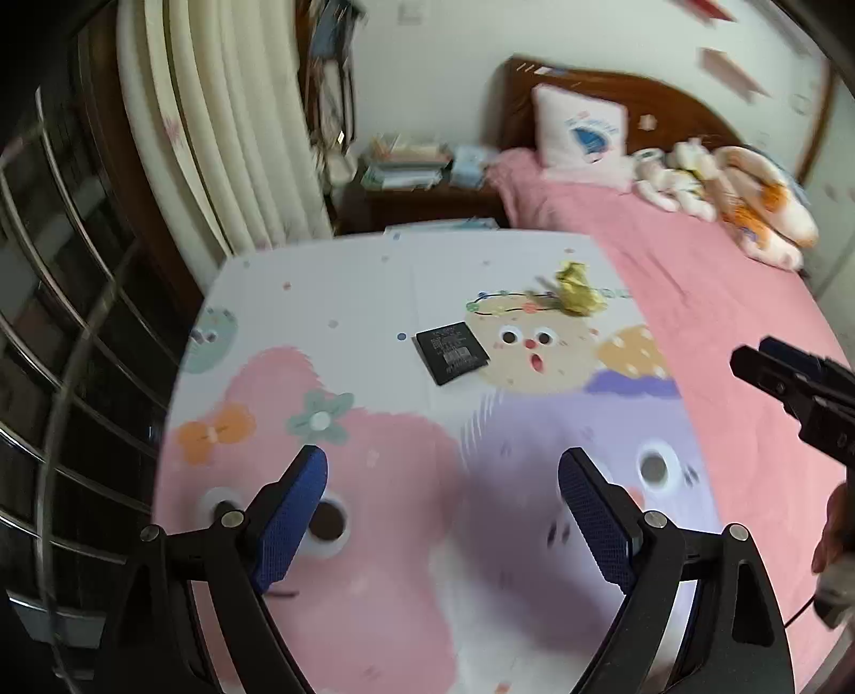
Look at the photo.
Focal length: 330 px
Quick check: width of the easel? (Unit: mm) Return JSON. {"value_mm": null}
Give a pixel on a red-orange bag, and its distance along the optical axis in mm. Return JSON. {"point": null, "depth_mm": null}
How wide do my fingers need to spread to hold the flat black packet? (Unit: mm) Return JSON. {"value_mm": 71}
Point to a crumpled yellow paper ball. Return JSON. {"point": [577, 288]}
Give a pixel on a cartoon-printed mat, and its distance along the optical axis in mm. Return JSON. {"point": [332, 288], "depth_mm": 458}
